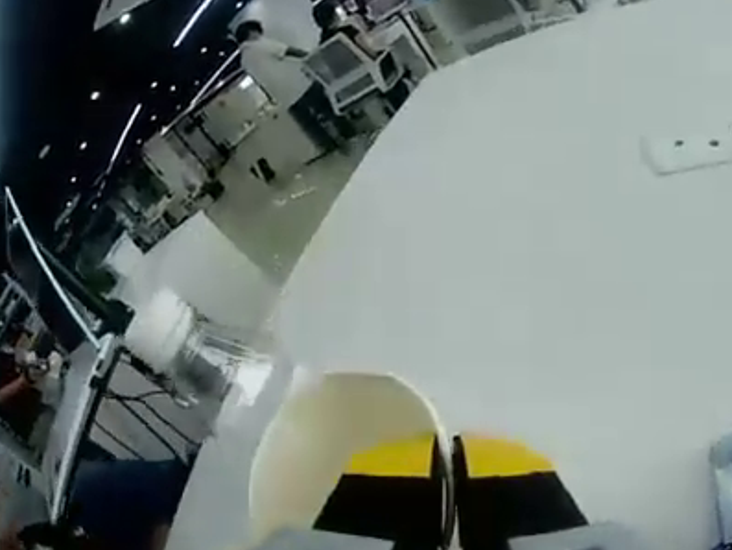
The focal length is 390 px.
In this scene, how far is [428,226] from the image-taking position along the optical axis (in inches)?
15.37

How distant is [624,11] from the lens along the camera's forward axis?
0.504 m

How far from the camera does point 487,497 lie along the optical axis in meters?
0.078

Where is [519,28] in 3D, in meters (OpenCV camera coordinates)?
(0.766, -1.360, 1.704)

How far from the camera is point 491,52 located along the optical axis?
72.2 cm

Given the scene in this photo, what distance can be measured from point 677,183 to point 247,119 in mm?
5123

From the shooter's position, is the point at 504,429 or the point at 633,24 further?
the point at 633,24

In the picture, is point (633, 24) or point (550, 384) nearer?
point (550, 384)

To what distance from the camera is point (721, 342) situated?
5.39 inches

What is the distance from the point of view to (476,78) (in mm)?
644

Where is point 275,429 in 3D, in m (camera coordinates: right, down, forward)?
(-0.041, 0.065, 0.157)

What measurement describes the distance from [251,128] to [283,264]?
2.721m

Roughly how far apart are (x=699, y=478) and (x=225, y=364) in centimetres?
21.5

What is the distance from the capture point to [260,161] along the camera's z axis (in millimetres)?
4674

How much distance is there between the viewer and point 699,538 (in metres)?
0.091

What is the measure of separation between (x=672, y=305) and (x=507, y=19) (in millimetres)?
2148

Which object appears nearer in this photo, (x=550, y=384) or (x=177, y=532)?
(x=550, y=384)
